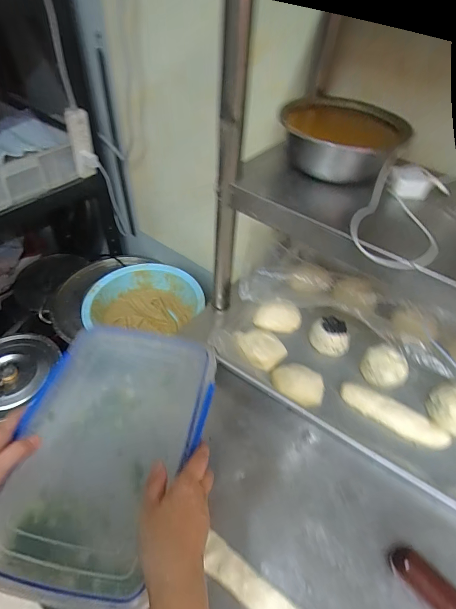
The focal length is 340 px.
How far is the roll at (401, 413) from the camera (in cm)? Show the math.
Endpoints: (341, 386), (449, 446)
Actual size: about 20.9 cm
Size in pixels = sqrt((449 - 341)^2 + (446 - 386)^2) = 124 px
Distance from the camera = focal length * actual size / size in pixels = 340 * 20.9 / 124 = 57.3 cm
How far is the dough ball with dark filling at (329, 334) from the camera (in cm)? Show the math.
Endpoints: (330, 315), (330, 357)
Actual size: about 8.1 cm
Size in pixels = 357 - 315 = 42 px
Distance from the camera = focal length * actual size / size in pixels = 340 * 8.1 / 42 = 65.6 cm
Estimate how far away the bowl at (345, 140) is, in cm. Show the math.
Endpoints: (279, 113), (411, 136)
Actual size: about 22.3 cm
Size in pixels = sqrt((411 - 279)^2 + (136 - 113)^2) = 134 px
Distance from the camera = focal length * actual size / size in pixels = 340 * 22.3 / 134 = 56.6 cm
